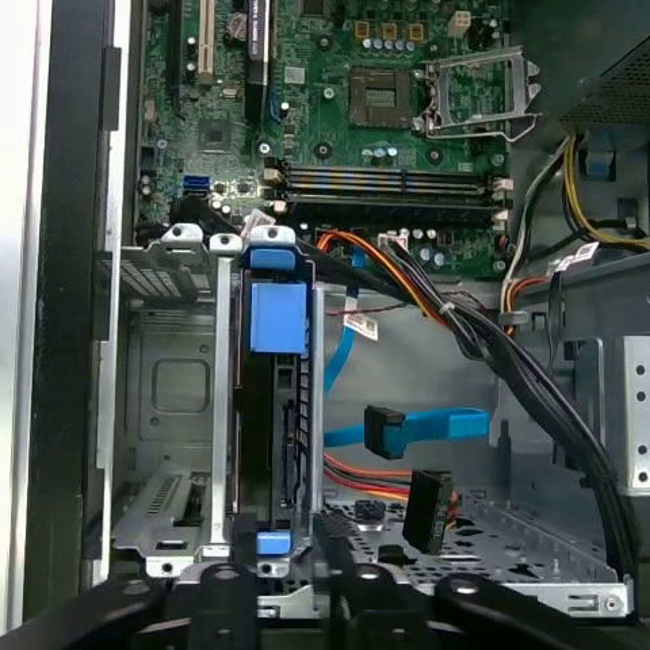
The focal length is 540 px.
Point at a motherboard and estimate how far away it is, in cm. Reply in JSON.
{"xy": [364, 110], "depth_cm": 35.5}
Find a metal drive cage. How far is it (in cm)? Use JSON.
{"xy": [168, 392], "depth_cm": 35.2}
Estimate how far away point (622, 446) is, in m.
0.204
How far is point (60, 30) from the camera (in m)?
0.189
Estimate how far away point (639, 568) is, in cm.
19.3
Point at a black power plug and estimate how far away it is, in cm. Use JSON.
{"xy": [428, 508], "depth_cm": 17.9}
